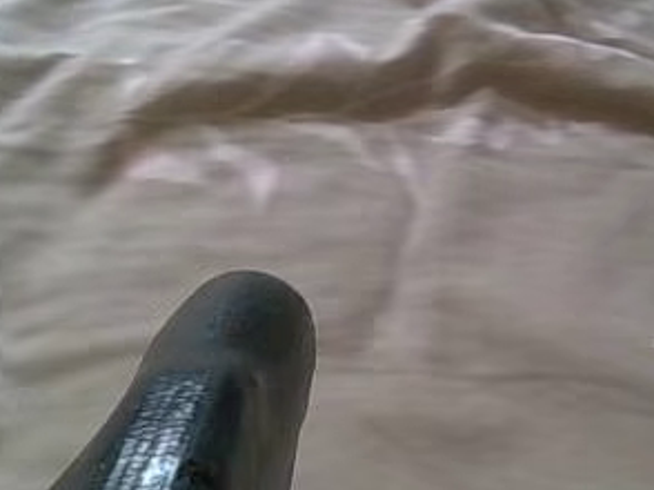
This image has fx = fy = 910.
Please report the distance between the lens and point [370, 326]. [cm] 30.9 cm
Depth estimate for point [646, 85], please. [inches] 14.3 in
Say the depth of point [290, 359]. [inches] 3.6 in
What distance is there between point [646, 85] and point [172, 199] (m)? 0.196 m
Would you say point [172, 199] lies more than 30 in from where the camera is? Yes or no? no
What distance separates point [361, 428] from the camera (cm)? 28.4 cm
